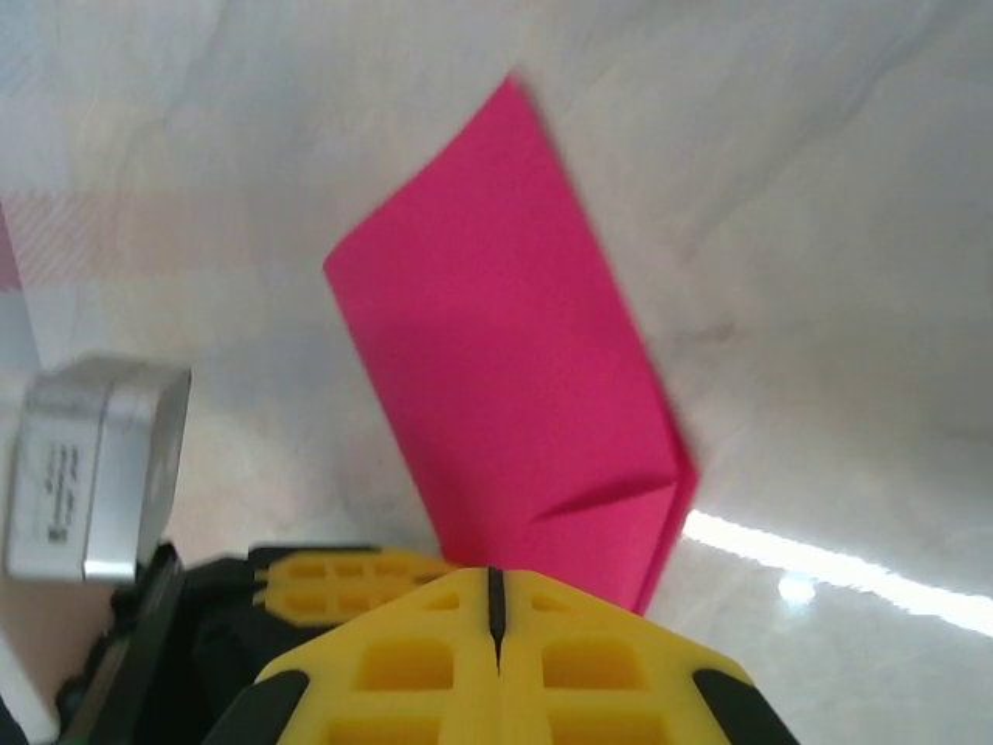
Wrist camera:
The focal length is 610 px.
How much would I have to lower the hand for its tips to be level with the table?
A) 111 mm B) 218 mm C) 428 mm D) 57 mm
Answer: D
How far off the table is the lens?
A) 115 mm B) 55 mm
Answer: A
